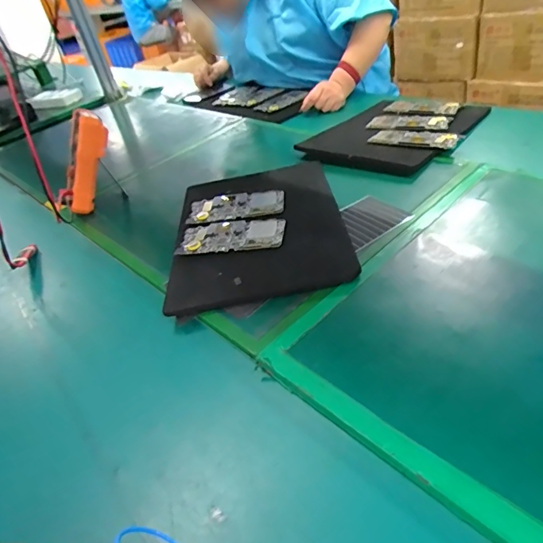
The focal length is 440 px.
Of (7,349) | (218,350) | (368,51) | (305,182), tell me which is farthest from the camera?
(368,51)

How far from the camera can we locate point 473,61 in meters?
1.265

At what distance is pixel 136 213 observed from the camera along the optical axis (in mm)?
830

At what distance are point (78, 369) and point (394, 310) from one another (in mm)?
387

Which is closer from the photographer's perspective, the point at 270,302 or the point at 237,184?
the point at 270,302

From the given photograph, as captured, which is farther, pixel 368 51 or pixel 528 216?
pixel 368 51

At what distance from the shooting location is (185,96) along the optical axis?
4.091 feet

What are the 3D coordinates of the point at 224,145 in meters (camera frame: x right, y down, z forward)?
(-0.100, -0.268, 0.937)

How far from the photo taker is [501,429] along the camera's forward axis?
1.198 ft

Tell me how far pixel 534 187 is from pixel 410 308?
296 millimetres

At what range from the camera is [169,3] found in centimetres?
240.6

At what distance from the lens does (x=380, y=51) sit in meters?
1.033

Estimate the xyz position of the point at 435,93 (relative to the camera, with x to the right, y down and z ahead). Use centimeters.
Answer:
(50.9, -55.2, 136.6)

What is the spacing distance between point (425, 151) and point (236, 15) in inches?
28.33

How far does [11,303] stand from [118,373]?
0.241m

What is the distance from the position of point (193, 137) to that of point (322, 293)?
608 millimetres

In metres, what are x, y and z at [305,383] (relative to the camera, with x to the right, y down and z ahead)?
(0.033, 0.111, 0.437)

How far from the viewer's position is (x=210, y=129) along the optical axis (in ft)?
3.244

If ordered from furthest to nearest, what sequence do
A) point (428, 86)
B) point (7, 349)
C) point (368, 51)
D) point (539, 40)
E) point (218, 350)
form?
point (428, 86) > point (539, 40) > point (368, 51) > point (7, 349) > point (218, 350)

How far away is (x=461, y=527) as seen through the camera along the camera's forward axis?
1.083 feet

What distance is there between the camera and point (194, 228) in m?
0.662

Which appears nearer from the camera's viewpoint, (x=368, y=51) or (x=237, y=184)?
(x=237, y=184)

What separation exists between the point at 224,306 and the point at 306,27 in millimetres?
753
